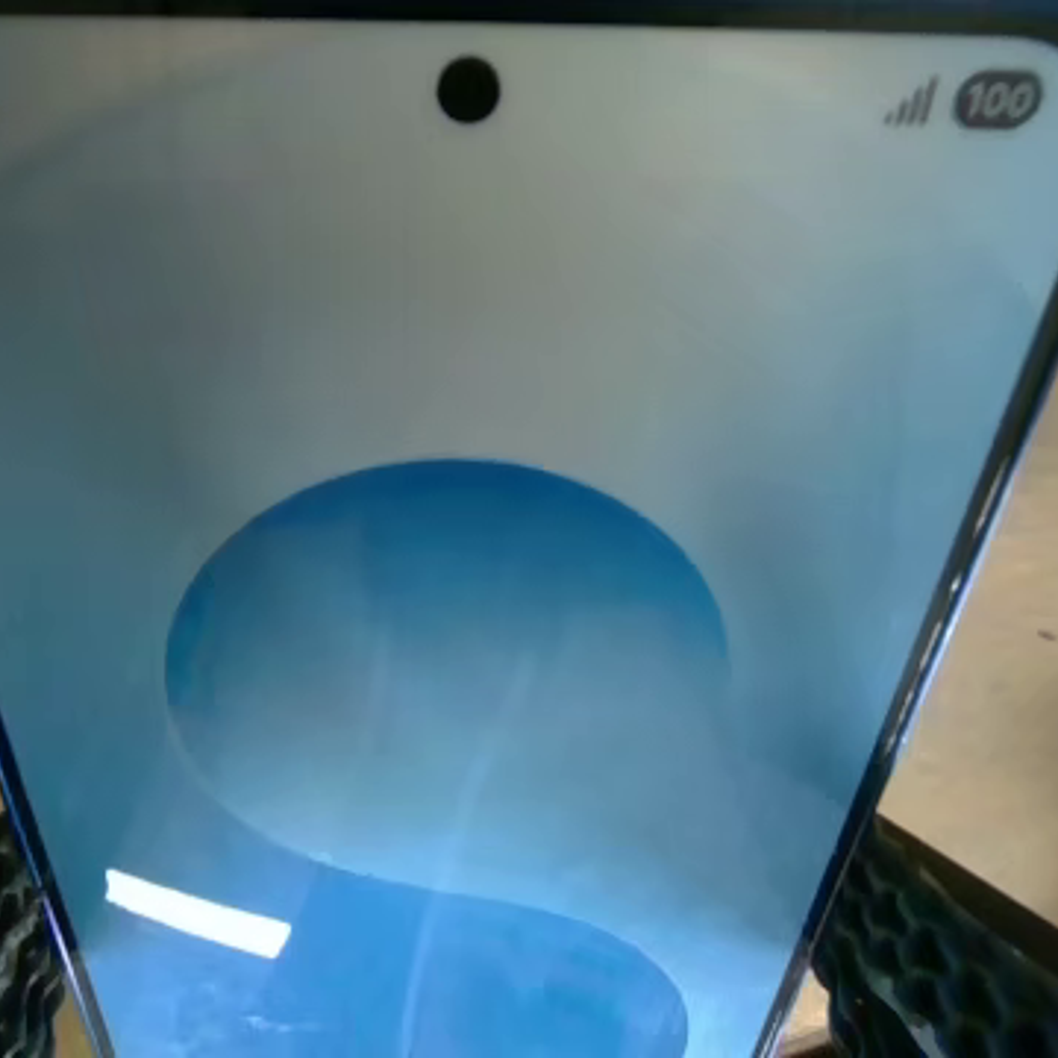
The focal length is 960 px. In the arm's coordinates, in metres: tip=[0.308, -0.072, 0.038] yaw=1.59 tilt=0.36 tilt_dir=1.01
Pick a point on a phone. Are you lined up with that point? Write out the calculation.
Phone: pixel (454, 342)
Spot straight below the gripper: (442, 869)
Gap right in the image ≈ 0.000 m
Gap up in the image ≈ 0.057 m
Image right, in the arm's axes = (cos(yaw), sin(yaw)) = (cos(1.59), sin(1.59)) = (-0.019, 1.000)
Image up, in the arm's axes = (-sin(yaw), cos(yaw)) = (-1.000, -0.019)
Move = gap right × image right + gap up × image up = 0.000 × (-0.019, 1.000) + 0.057 × (-1.000, -0.019) = (-0.057, -0.001) m
Target = tip + move = (0.308, -0.072) + (-0.057, -0.001) = (0.251, -0.073) m
Distance to move = √((-0.057)² + (-0.001)²) = 0.057 m
Lined up (within 0.02 m)? 0.057 ≥ 0.02, so no
